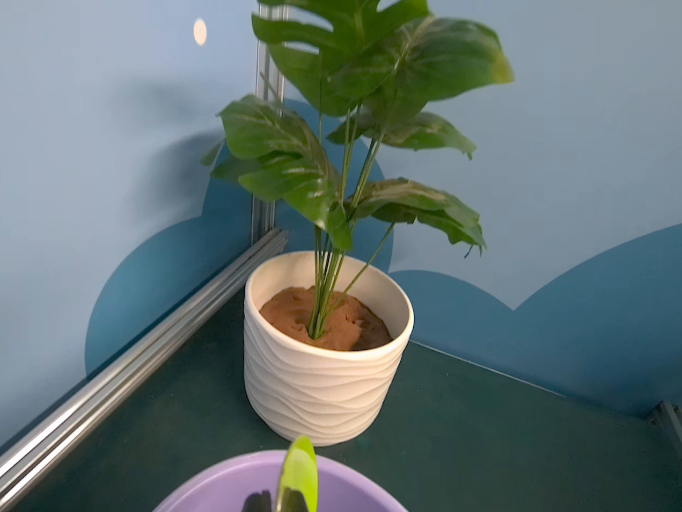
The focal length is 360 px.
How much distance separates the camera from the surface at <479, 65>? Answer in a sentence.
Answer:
The surface at <479, 65> lies at roughly 32.6 cm from the camera.
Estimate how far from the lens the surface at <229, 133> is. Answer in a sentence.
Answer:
Measured from the camera, the surface at <229, 133> is 32.0 cm away.
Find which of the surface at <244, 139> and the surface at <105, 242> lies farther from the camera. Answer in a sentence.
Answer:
Given the surface at <244, 139> and the surface at <105, 242>, the farther one from the lens is the surface at <105, 242>.
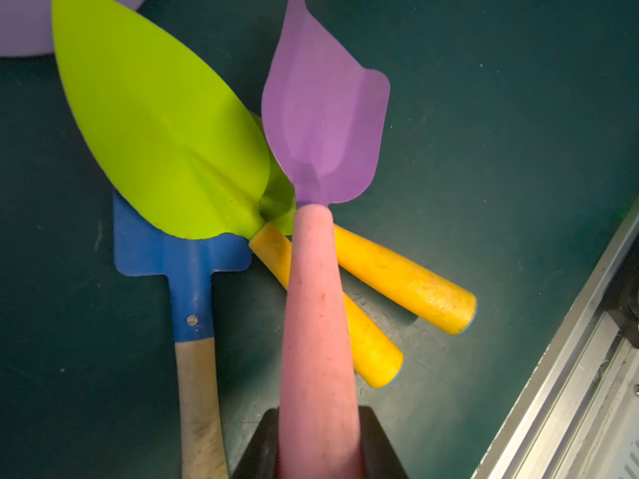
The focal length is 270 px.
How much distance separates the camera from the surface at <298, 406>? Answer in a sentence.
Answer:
The surface at <298, 406> lies at roughly 7.1 cm from the camera.
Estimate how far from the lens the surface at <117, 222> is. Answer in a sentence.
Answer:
Measured from the camera, the surface at <117, 222> is 12.9 cm away.
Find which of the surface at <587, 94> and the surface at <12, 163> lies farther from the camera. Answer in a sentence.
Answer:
Given the surface at <587, 94> and the surface at <12, 163>, the farther one from the lens is the surface at <587, 94>.
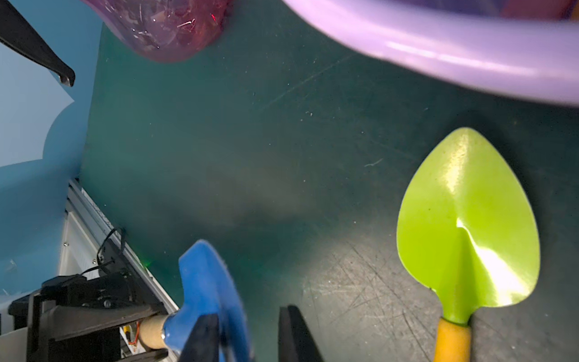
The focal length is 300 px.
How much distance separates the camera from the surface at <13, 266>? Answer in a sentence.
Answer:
The surface at <13, 266> lies at roughly 57.3 cm from the camera.
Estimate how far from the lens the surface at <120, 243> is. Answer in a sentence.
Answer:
Measured from the camera, the surface at <120, 243> is 46.1 cm away.
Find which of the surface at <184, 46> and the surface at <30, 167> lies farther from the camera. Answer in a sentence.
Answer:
Given the surface at <184, 46> and the surface at <30, 167>, the farther one from the lens is the surface at <30, 167>.
